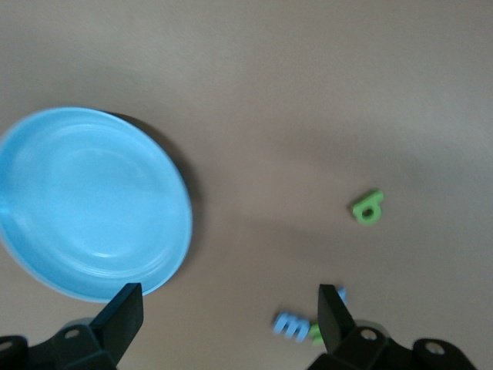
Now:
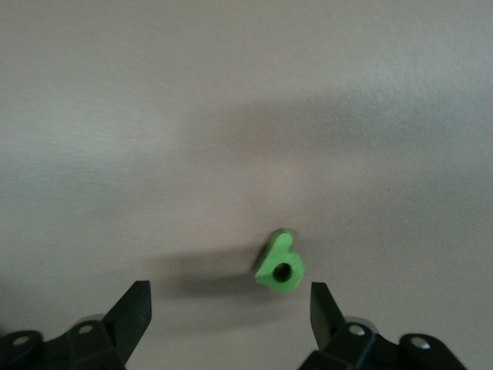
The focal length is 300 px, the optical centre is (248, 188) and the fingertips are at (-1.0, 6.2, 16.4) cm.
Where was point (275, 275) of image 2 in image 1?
[363, 215]
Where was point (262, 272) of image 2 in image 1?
[356, 211]
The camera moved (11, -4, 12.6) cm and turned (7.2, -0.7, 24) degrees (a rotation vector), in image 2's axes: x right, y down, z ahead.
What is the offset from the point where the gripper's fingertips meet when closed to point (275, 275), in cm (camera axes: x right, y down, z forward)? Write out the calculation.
Same point in image 1: (363, 215)
Lens distortion: small
Without the rotation = (363, 215) rotated by (-7.2, 0.7, -24) degrees = (377, 202)
Shift in x = 377 - 275 = 102 px
Pixels from centre = 377 - 248 = 129 px
Depth = (focal length * move right - pixels from centre * move ahead) / shift = (300 * 11 - 129 * 12.6) / 102 = (3300 - 1625.4) / 102 = 1674.6 / 102 = 16.4 cm
Right of the camera = (x - centre x) * depth / focal length = (275 - 248) * 16.4 / 300 = 1.5 cm
Down from the camera = (y - centre y) * depth / focal length = (275 - 188) * 16.4 / 300 = 4.8 cm
From the fingertips = (right, down, depth) - fingertips = (1.5, 4.8, 16.4) - (-1.0, 6.2, 16.4) = (2.5, -1.4, 0.0) cm
Between the fingers? maybe
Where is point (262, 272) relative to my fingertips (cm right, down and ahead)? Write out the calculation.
Same point in image 1: (356, 211)
Lens distortion: small
Without the rotation = (356, 211) rotated by (-7.2, 0.7, -24) degrees = (369, 201)
Shift in x = 369 - 262 = 107 px
Pixels from centre = 369 - 248 = 121 px
Depth = (focal length * move right - pixels from centre * move ahead) / shift = (300 * 11 - 121 * 12.6) / 107 = (3300 - 1524.6) / 107 = 1775.4 / 107 = 16.6 cm
Right of the camera = (x - centre x) * depth / focal length = (262 - 248) * 16.6 / 300 = 0.8 cm
Down from the camera = (y - centre y) * depth / focal length = (272 - 188) * 16.6 / 300 = 4.6 cm
From the fingertips = (right, down, depth) - fingertips = (0.8, 4.6, 16.6) - (-1.0, 6.2, 16.4) = (1.8, -1.6, 0.2) cm
Between the fingers? maybe
